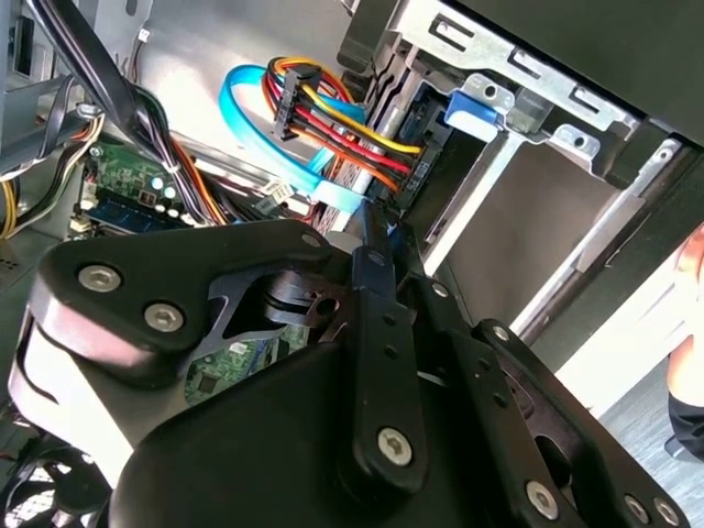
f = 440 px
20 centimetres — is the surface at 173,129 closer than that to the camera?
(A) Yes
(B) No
B
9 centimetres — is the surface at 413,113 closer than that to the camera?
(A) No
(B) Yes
A
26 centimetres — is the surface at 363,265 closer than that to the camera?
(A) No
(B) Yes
B
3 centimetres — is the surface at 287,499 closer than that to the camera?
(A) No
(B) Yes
A
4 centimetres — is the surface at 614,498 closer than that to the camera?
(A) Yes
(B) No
B
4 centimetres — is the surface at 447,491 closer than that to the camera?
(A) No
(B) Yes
A
